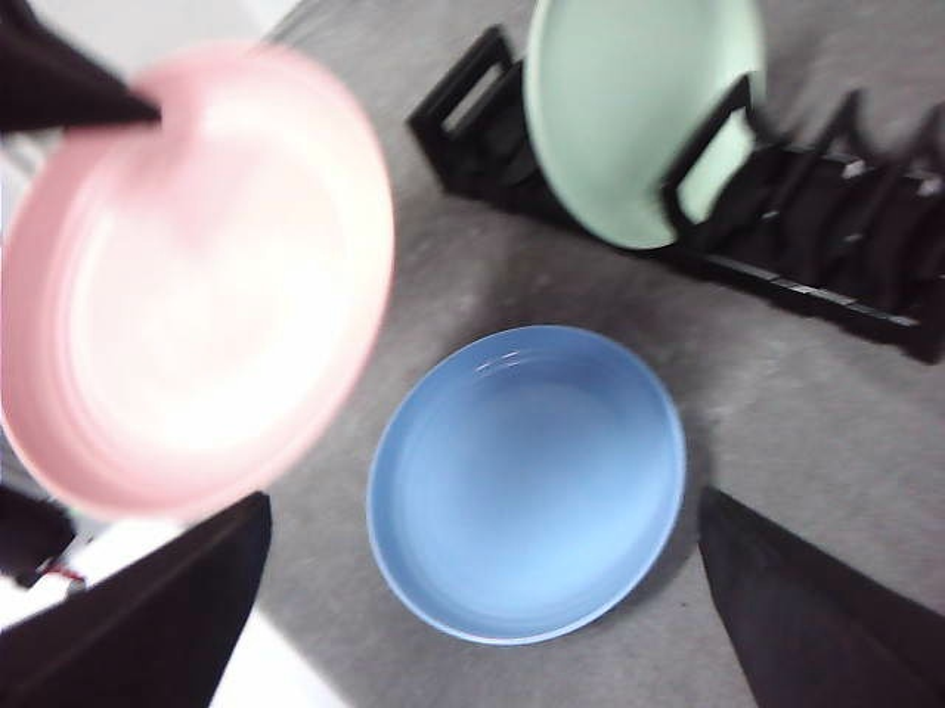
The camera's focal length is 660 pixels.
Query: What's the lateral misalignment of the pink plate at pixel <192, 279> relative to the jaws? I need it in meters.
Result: 0.131 m left
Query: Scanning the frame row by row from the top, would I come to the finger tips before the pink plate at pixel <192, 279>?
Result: no
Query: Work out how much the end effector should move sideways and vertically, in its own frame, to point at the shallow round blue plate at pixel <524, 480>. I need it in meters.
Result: 0.025 m right and 0.152 m down
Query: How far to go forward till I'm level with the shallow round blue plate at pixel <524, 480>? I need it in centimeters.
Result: approx. 25.2 cm
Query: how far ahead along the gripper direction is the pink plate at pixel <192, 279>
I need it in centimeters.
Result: approx. 18.6 cm
